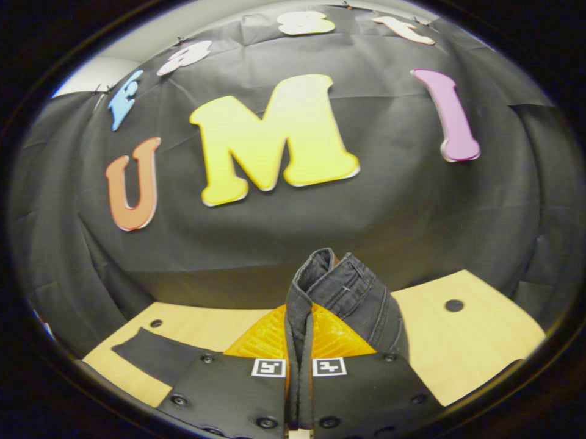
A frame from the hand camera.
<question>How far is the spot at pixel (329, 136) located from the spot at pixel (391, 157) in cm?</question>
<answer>Approximately 15.8 centimeters</answer>
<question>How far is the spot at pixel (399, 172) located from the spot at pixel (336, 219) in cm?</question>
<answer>Approximately 20.6 centimeters</answer>
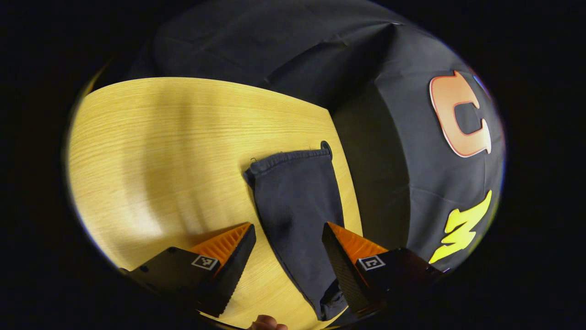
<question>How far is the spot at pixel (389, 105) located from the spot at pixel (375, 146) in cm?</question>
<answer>Approximately 13.9 centimeters</answer>
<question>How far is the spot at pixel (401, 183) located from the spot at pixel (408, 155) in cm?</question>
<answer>Approximately 9.0 centimeters</answer>
